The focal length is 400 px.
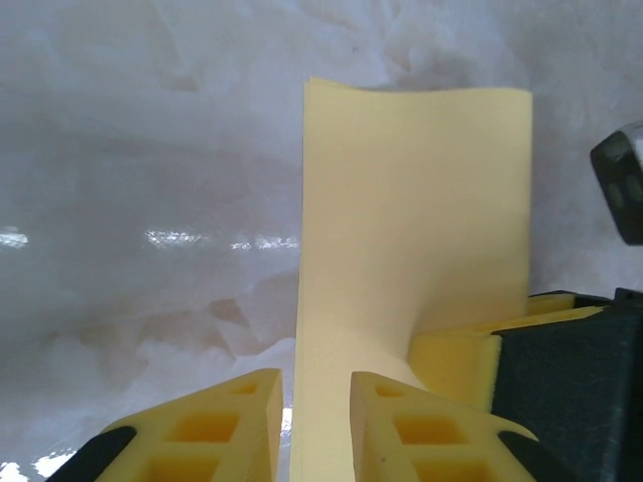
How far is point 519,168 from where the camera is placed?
19.4 cm

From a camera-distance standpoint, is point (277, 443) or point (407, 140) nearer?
point (277, 443)

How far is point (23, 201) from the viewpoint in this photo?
0.325 ft

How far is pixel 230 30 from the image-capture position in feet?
0.398

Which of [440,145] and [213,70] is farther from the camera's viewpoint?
[440,145]

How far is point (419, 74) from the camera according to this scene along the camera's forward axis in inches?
6.29

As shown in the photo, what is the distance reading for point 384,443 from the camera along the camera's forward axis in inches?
2.37

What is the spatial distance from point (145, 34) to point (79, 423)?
11.0cm

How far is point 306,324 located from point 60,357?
0.247ft

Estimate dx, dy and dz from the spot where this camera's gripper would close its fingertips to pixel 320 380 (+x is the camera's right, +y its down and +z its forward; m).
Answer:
(0.001, 0.016, 0.053)

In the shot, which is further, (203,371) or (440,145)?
(440,145)

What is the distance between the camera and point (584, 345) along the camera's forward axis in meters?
0.104

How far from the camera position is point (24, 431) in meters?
0.102

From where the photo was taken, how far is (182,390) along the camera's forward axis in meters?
0.122

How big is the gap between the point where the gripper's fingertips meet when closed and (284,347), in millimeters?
46

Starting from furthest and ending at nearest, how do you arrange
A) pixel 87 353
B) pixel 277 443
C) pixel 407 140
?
1. pixel 407 140
2. pixel 87 353
3. pixel 277 443

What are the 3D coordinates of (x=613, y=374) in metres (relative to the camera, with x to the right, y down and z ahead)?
(0.079, 0.034, 0.104)

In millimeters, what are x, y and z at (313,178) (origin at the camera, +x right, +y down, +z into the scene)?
(0, -23, 139)

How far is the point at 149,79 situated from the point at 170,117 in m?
0.011

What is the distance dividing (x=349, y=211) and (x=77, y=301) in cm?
9.2

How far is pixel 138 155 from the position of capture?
111 mm

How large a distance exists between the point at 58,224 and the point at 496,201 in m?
0.175

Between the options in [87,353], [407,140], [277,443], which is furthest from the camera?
[407,140]

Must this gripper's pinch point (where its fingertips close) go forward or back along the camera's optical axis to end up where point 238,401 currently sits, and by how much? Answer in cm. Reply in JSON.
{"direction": "back", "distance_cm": 2.0}

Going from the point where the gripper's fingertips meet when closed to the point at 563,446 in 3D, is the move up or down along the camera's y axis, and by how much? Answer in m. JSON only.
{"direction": "down", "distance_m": 0.019}

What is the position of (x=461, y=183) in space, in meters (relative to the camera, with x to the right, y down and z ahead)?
(0.065, -0.027, 0.175)

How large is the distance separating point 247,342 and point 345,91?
9.5 cm
